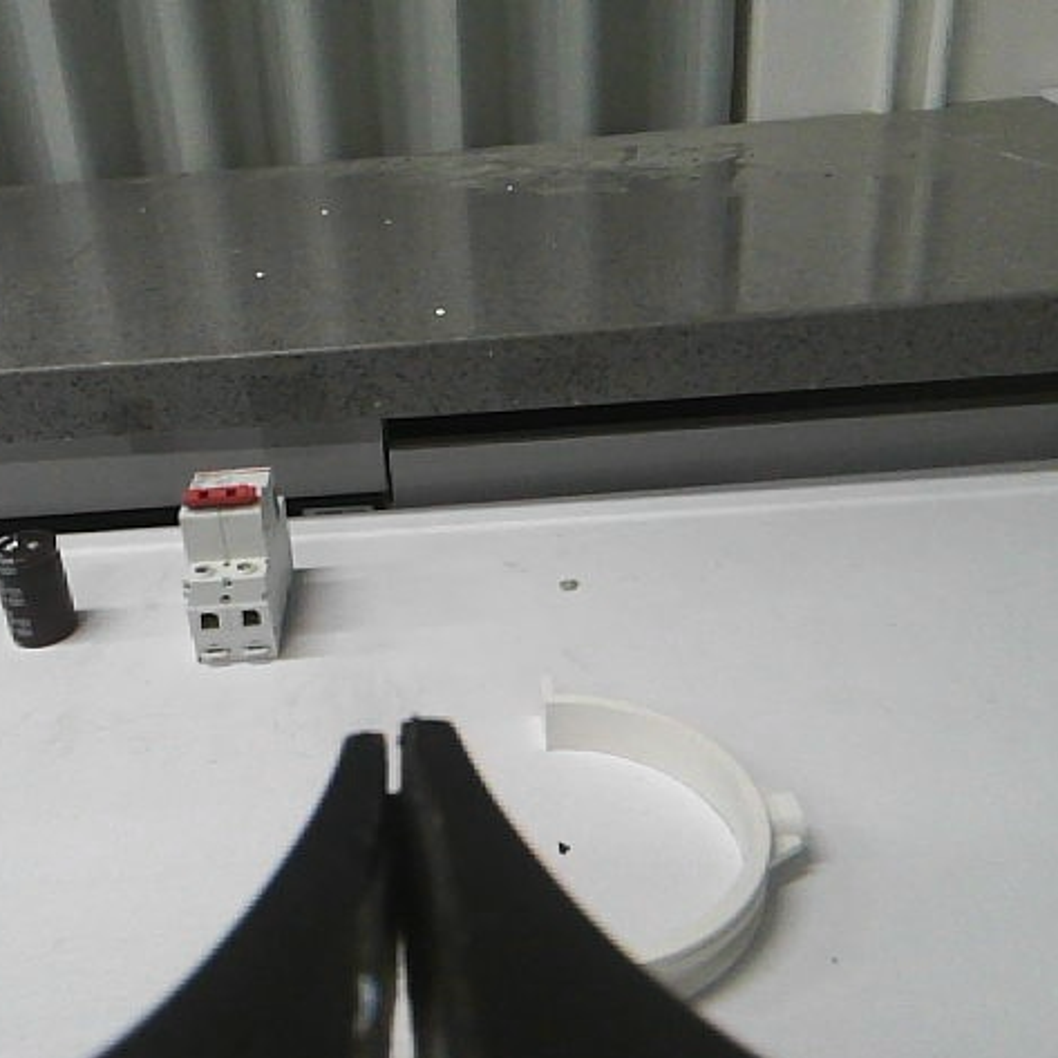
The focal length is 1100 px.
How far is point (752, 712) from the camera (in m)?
0.415
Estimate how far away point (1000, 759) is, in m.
0.380
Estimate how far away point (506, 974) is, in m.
0.070
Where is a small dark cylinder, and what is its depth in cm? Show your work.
Location: (30, 589)
Edge pixels: (16, 533), (50, 644)
Size in pixels = √((50 − 16)² + (644 − 533)²) = 116 px
True size ≈ 5.3 cm
Distance from the camera = focal length × true size ÷ size in pixels = 1100 × 5.3 ÷ 116 = 50.3 cm
